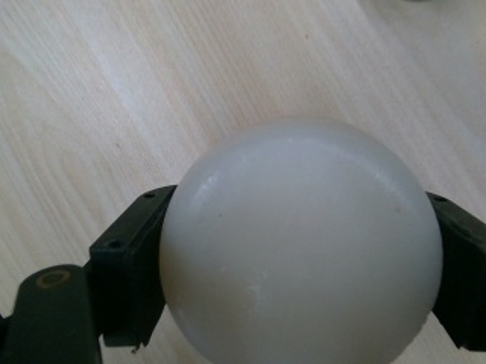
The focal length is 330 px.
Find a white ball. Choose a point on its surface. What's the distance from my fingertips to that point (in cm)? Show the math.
Where the fingertips would meet: pixel (282, 201), depth ≈ 11.2 cm
White ball: pixel (302, 247), depth ≈ 6.9 cm
Ahead = object depth - fingertip depth = 6.9 - 11.2 = -4.3 cm
Right of the fingertips ≈ 0.1 cm
Down from the fingertips ≈ 0.7 cm
Straight-line distance = √(ahead² + right² + down²) = √((-4.3)² + 0.1² + 0.7²) = 4.4 cm
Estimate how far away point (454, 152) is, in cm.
14.0
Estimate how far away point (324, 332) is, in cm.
7.1
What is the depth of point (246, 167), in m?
0.069
